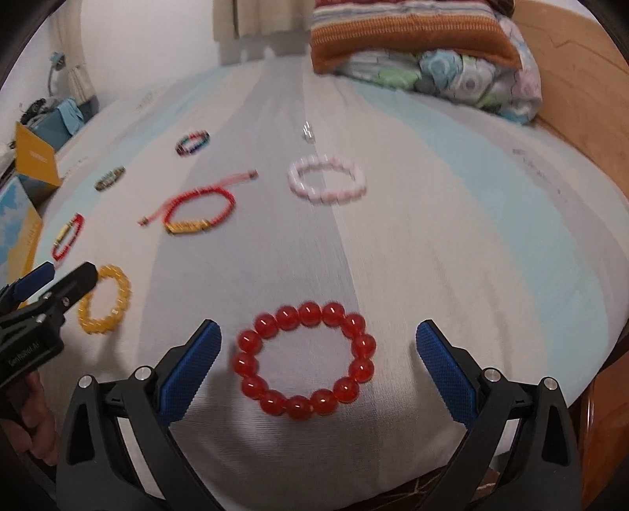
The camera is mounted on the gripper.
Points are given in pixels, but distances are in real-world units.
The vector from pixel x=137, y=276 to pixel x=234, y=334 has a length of 0.104 meters.
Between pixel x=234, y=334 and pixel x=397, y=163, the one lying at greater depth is pixel x=397, y=163.
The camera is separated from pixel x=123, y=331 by 0.125 meters.
